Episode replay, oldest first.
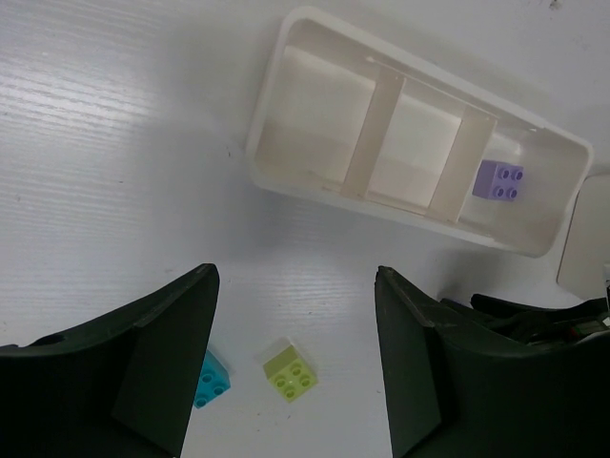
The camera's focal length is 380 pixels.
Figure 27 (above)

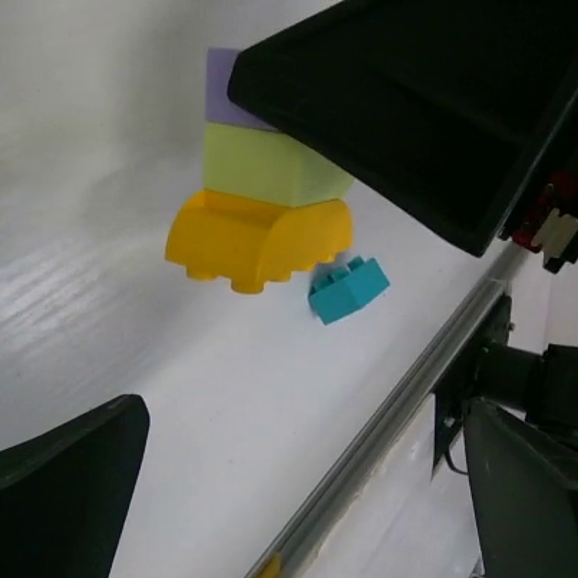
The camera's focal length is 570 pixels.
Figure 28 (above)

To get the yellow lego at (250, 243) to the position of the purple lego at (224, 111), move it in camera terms 0.7 cm to the left, 3.6 cm up and 0.1 cm forward.
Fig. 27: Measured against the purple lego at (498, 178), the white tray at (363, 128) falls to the left in the image.
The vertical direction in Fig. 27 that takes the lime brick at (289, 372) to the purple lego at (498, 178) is up.
